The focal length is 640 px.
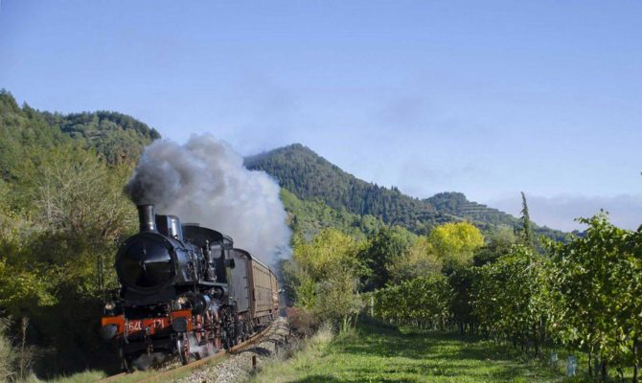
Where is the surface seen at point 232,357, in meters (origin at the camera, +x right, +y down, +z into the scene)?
(-3.03, 5.69, 21.91)

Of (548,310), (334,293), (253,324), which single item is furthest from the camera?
(334,293)

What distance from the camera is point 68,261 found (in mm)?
27094

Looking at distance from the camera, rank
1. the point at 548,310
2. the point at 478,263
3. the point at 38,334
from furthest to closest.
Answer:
the point at 478,263 > the point at 38,334 > the point at 548,310

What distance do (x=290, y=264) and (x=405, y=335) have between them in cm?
3261

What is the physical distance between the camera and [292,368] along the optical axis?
19.0m

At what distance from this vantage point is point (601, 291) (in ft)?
43.9

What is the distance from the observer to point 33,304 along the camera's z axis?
24594mm

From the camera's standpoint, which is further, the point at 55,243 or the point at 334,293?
the point at 334,293

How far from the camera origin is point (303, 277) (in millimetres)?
55875

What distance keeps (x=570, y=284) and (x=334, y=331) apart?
2013 cm

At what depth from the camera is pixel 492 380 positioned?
1591 cm

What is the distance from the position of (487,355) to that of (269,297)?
19078 millimetres

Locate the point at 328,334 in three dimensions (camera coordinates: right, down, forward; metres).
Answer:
(0.34, 6.75, 30.17)

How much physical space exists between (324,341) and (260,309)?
6320 millimetres

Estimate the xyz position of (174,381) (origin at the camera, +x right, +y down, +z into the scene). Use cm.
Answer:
(-378, 492, 1656)

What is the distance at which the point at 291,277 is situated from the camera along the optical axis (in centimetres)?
6500

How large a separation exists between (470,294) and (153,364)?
19347 millimetres

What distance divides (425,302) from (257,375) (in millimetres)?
28672

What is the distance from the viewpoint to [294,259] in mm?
73562

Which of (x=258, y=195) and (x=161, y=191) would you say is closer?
(x=161, y=191)

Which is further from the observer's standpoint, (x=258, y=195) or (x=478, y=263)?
(x=478, y=263)

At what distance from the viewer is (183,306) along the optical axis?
746 inches
